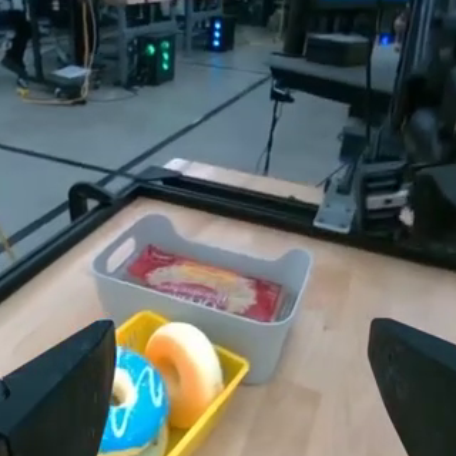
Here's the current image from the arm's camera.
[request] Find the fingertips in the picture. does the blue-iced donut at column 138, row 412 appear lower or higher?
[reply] lower
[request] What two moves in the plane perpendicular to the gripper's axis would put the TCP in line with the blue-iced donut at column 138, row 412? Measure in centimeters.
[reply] left by 5.1 cm / down by 15.4 cm
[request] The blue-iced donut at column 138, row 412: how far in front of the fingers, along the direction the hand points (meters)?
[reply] 0.163 m
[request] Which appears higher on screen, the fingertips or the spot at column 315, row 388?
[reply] the fingertips
